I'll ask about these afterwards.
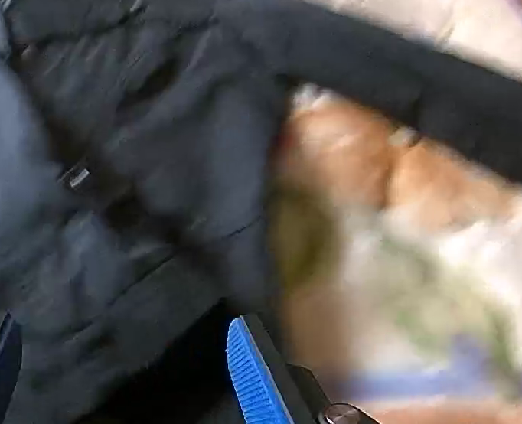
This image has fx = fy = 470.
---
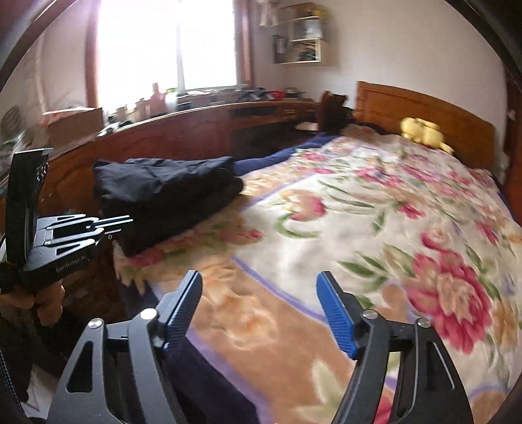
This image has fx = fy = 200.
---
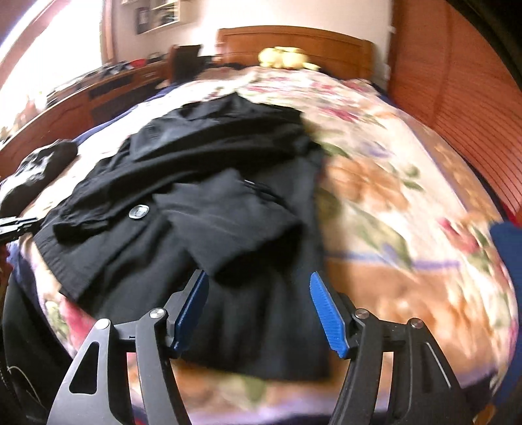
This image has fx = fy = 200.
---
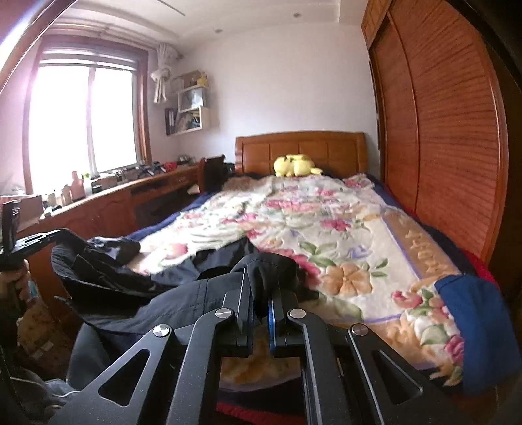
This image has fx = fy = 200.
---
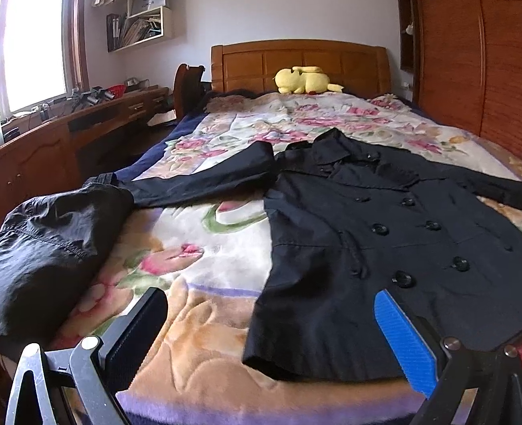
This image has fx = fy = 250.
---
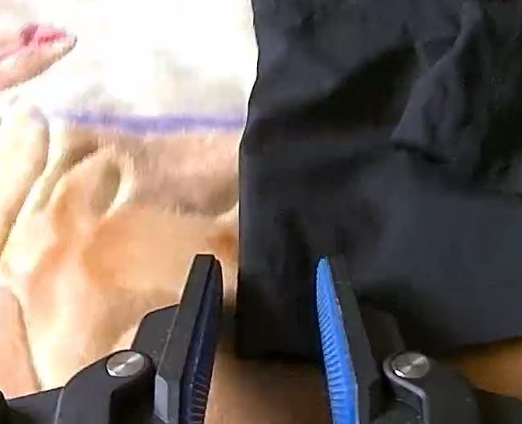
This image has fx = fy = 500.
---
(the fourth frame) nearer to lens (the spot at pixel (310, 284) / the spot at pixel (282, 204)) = spot at pixel (310, 284)
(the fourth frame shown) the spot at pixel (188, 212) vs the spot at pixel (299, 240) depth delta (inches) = 19.4
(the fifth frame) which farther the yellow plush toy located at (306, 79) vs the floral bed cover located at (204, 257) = yellow plush toy
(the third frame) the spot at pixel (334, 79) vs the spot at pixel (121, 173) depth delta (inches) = 33.9
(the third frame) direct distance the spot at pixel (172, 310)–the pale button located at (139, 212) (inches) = 6.1
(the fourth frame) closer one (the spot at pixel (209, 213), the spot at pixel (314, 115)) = spot at pixel (209, 213)
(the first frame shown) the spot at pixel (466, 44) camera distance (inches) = 15.1
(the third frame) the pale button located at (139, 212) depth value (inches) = 7.4
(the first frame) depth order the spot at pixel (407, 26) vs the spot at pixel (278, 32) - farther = spot at pixel (407, 26)
